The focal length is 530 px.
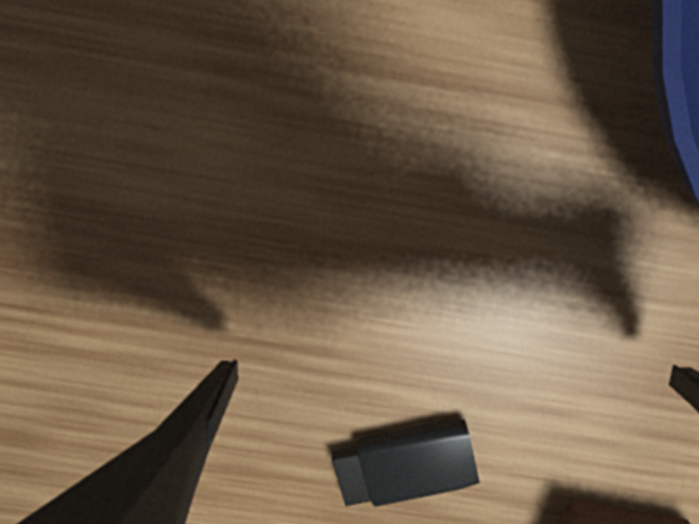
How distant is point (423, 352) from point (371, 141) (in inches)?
2.25

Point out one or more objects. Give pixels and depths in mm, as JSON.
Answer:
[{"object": "plug", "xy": [407, 463], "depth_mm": 144}]

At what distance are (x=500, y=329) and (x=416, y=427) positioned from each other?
0.035 metres

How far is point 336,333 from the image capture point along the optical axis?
0.140 metres

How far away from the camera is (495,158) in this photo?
0.415 feet

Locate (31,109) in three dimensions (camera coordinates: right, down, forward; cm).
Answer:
(-7.4, -3.6, 12.4)

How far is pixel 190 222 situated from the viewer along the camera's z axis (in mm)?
132

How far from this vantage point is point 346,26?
0.388 ft

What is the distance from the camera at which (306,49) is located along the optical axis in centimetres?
12.0

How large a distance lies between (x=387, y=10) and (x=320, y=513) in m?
0.137

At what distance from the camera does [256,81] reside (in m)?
0.122

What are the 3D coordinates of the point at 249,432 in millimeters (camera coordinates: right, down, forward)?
(-28, 48, 149)

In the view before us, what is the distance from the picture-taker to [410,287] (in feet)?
0.447

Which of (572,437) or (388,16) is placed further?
(572,437)

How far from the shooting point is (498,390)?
0.145 metres

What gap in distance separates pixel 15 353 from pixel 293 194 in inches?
3.42

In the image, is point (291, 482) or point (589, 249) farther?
point (291, 482)
